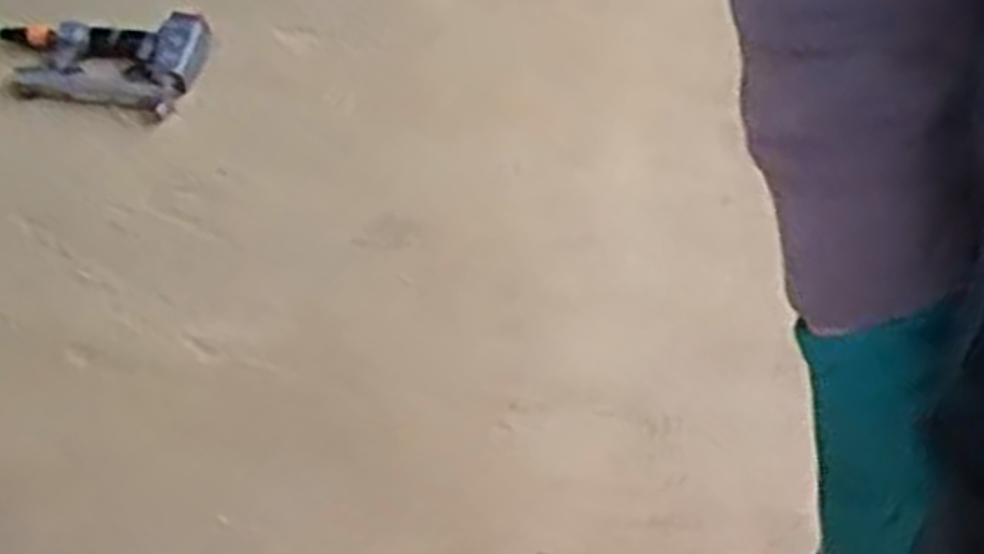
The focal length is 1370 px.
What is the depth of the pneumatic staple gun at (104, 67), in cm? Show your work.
Edges: (10, 78), (206, 62)
Physical span ~ 22.9 cm
Span in the image = sqrt((206 - 10)**2 + (78 - 62)**2) = 197 px
Distance from the camera = focal length * physical span / span in the image = 1370 * 22.9 / 197 = 159.3 cm
